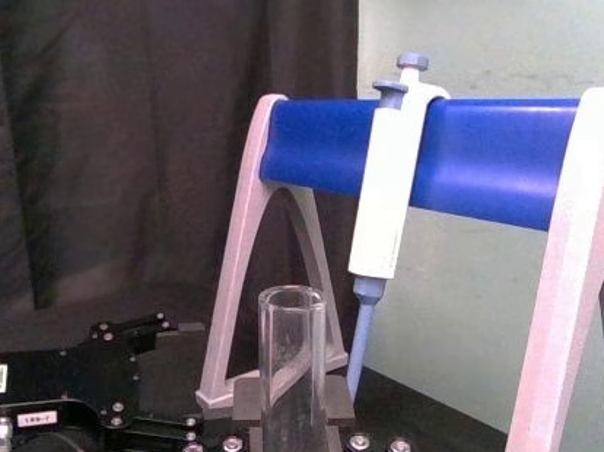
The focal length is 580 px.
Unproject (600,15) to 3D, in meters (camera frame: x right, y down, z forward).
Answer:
(0.328, -0.233, 0.657)

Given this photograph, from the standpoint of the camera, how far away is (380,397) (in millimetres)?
554

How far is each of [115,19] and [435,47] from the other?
17.15 inches

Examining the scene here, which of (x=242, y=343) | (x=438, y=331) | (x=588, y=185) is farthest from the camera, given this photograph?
(x=438, y=331)

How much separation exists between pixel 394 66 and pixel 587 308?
2.097 feet

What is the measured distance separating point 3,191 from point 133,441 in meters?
0.473

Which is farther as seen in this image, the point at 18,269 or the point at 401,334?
the point at 401,334

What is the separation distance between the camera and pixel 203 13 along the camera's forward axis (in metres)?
0.779

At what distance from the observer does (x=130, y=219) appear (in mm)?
800

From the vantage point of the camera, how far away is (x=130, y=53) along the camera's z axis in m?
0.739

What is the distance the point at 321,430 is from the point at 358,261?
0.220 m

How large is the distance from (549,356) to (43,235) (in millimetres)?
634

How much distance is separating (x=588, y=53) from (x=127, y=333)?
592 millimetres

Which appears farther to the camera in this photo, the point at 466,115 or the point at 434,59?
the point at 434,59

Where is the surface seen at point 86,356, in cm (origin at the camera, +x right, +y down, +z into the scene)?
(-13.5, 8.2, 35.0)

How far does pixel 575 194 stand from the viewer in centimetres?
28.6

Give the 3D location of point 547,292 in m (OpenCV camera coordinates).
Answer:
(0.120, 0.032, 0.294)

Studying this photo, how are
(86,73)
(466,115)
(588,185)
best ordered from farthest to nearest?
(86,73) → (466,115) → (588,185)

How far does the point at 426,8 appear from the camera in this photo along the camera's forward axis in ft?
2.655

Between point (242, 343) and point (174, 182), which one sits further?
point (174, 182)

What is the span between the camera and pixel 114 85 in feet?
2.419

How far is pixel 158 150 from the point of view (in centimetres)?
79.5

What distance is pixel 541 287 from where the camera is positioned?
29.7 centimetres
